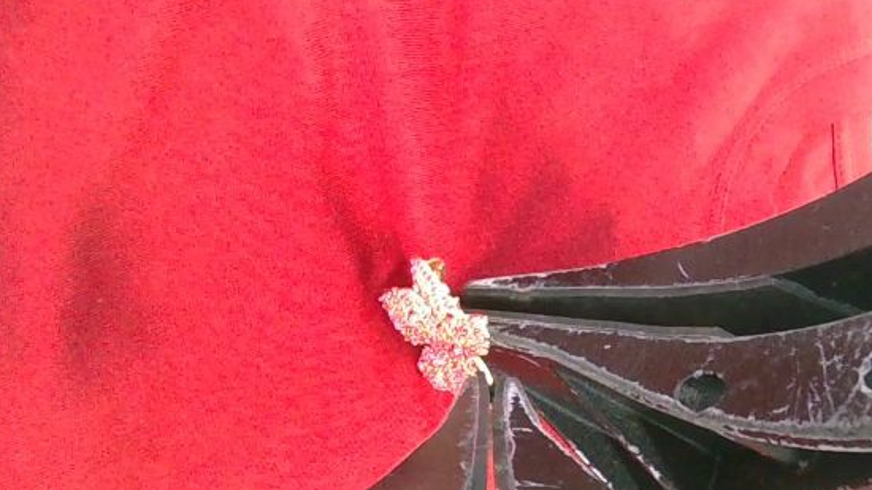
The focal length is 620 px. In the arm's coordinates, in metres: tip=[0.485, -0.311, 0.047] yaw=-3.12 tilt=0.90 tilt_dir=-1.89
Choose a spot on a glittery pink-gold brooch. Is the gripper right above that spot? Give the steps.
Glittery pink-gold brooch: at (424, 311)
Spot straight below the gripper: (453, 374)
Error right in the image ≈ -0.012 m
Error up in the image ≈ 0.018 m
Image right, in the arm's axes = (cos(yaw), sin(yaw)) = (cos(-3.12), sin(-3.12)) = (-1.000, -0.022)
Image up, in the arm's axes = (-sin(yaw), cos(yaw)) = (0.022, -1.000)
Move = error right × image right + error up × image up = -0.012 × (-1.000, -0.022) + 0.018 × (0.022, -1.000) = (0.012, -0.018) m
Target = tip + move = (0.485, -0.311) + (0.012, -0.018) = (0.497, -0.329) m
Distance to move = √(0.012² + (-0.018)²) = 0.022 m
Lined up (within 0.02 m)? 0.022 ≥ 0.02, so no
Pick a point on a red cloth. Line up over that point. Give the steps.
Red cloth: at (241, 121)
Spot straight below the gripper: (453, 374)
Error right in the image ≈ -0.054 m
Error up in the image ≈ 0.064 m
Image right, in the arm's axes = (cos(yaw), sin(yaw)) = (cos(-3.12), sin(-3.12)) = (-1.000, -0.022)
Image up, in the arm's axes = (-sin(yaw), cos(yaw)) = (0.022, -1.000)
Move = error right × image right + error up × image up = -0.054 × (-1.000, -0.022) + 0.064 × (0.022, -1.000) = (0.055, -0.063) m
Target = tip + move = (0.485, -0.311) + (0.055, -0.063) = (0.540, -0.374) m
Distance to move = √(0.055² + (-0.063)²) = 0.084 m
Lined up before moving (within 0.02 m)? 0.084 ≥ 0.02, so no
